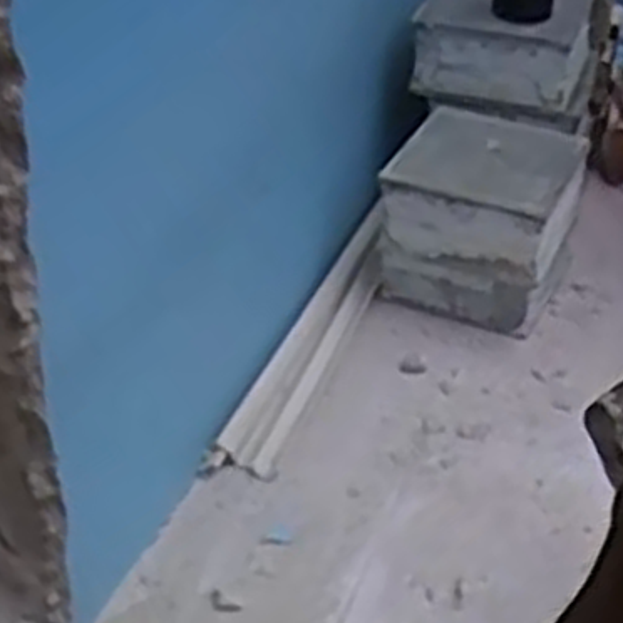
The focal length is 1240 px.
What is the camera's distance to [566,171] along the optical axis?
4.571ft

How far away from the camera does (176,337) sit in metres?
1.179

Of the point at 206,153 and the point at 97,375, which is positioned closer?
the point at 97,375

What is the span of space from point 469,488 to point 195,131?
445mm

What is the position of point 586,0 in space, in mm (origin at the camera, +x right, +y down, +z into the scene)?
(352, -398, 1561)

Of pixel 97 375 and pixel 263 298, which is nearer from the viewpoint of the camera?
pixel 97 375

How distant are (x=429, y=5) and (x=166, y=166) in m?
0.497

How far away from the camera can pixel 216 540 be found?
1185 millimetres

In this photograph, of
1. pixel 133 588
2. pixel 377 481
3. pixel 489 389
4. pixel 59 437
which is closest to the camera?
pixel 59 437

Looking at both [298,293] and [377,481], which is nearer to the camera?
[377,481]

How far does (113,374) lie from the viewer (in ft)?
3.474

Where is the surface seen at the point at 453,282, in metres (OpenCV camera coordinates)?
(0.167, -0.035, 1.450)

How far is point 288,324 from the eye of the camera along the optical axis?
1418 mm

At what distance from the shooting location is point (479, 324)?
1.478m

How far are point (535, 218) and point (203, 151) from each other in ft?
1.172

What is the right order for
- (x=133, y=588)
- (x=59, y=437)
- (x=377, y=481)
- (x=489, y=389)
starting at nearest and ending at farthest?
1. (x=59, y=437)
2. (x=133, y=588)
3. (x=377, y=481)
4. (x=489, y=389)

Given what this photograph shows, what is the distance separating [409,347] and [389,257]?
0.115m

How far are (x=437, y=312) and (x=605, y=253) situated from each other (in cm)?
29.9

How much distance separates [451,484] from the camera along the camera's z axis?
123.9 centimetres

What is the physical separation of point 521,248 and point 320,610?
1.493 ft

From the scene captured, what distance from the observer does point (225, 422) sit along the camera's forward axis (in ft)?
4.201

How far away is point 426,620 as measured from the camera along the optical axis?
43.17 inches

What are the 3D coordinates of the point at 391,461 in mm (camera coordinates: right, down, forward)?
(82, 154, 1264)
